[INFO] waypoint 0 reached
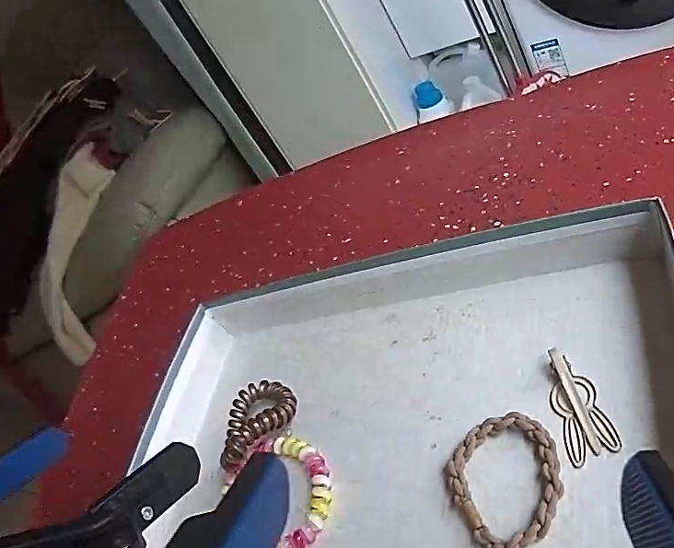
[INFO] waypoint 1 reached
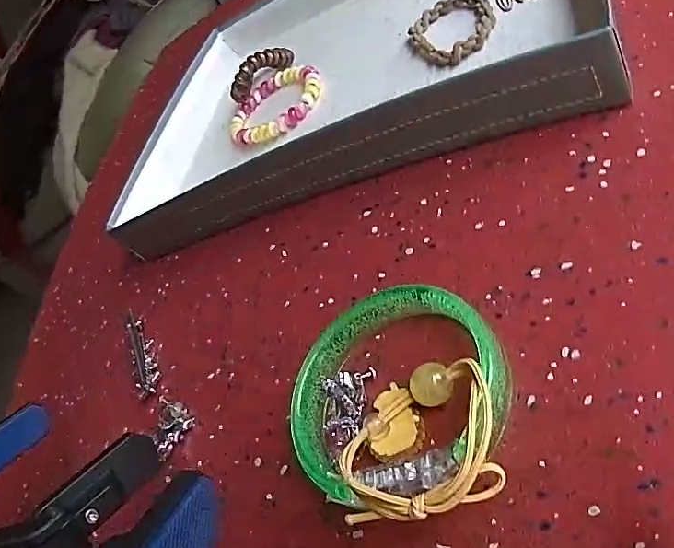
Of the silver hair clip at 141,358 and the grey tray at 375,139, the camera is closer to the grey tray.
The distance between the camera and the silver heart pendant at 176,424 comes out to 0.241 m.
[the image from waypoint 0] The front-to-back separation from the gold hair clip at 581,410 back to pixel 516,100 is 0.207 m.
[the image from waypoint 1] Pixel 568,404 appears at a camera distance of 0.145 m.
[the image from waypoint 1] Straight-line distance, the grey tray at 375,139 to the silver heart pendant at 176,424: 0.149 m.
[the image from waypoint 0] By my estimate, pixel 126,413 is 0.414 m from the camera.
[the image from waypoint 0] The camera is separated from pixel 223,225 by 0.538 m.
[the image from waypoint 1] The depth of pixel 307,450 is 0.174 m.
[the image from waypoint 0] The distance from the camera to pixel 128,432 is 0.394 m.
